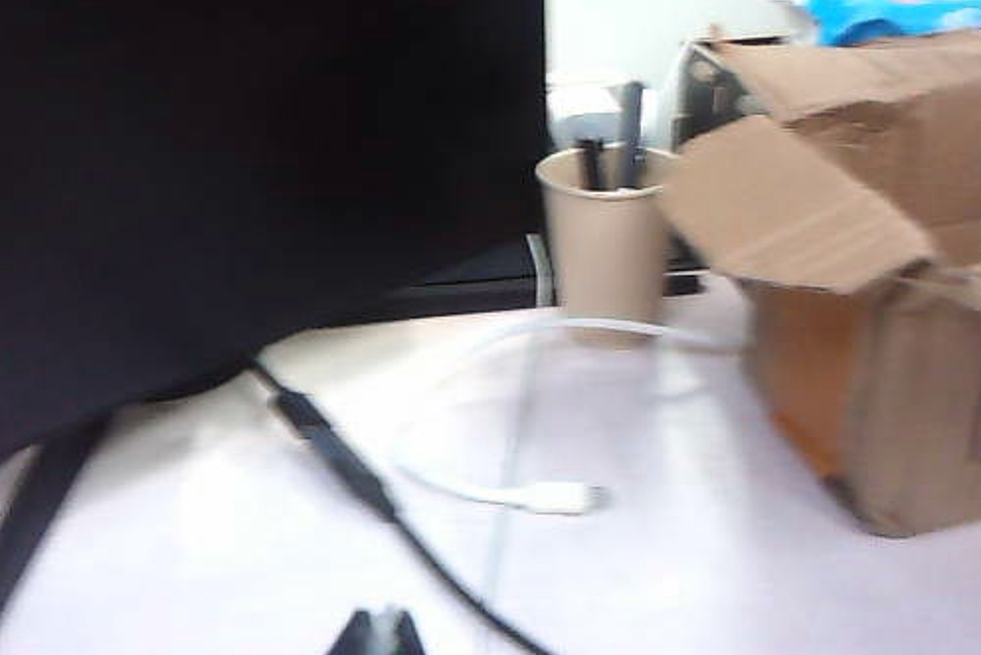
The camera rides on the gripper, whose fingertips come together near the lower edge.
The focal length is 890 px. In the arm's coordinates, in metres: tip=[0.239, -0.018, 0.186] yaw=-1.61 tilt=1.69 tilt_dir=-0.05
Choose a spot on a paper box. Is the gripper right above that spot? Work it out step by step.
Paper box: pixel (898, 218)
Spot straight below the gripper: below the image
Offset right in the image ≈ 0.140 m
Offset up in the image ≈ 0.193 m
Image right, in the arm's axes = (cos(yaw), sin(yaw)) = (cos(-1.61), sin(-1.61)) = (-0.039, -0.999)
Image up, in the arm's axes = (-sin(yaw), cos(yaw)) = (0.999, -0.039)
Move = offset right × image right + offset up × image up = 0.140 × (-0.039, -0.999) + 0.193 × (0.999, -0.039) = (0.187, -0.147) m
Goal = tip + move = (0.239, -0.018) + (0.187, -0.147) = (0.426, -0.165) m
Distance to move = √(0.187² + (-0.147)²) = 0.238 m
Lined up (within 0.02 m)? 0.238 ≥ 0.02, so no
